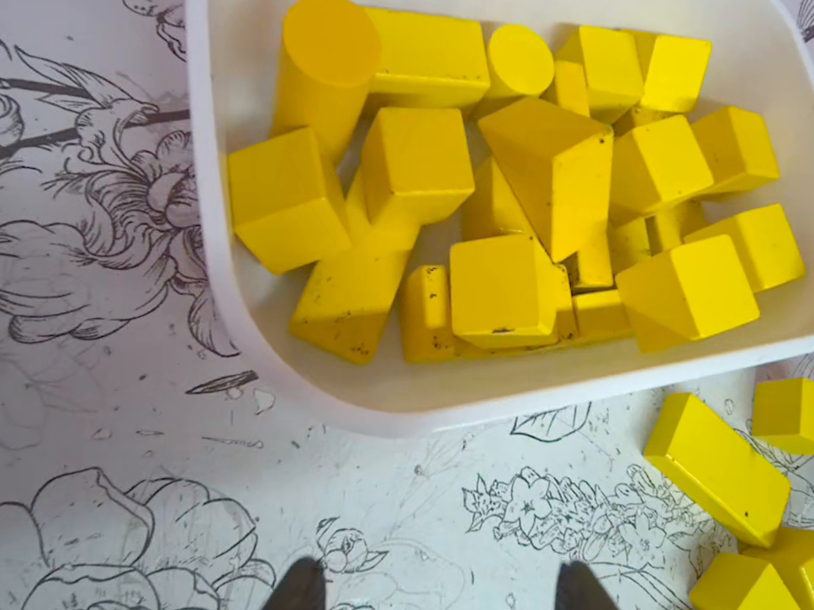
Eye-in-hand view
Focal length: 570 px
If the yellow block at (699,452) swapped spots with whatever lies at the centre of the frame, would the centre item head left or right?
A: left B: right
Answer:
B
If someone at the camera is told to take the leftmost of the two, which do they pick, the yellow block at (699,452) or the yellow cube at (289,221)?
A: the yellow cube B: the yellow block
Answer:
A
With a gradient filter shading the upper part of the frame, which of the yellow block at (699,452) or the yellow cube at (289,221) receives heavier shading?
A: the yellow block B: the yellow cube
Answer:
B
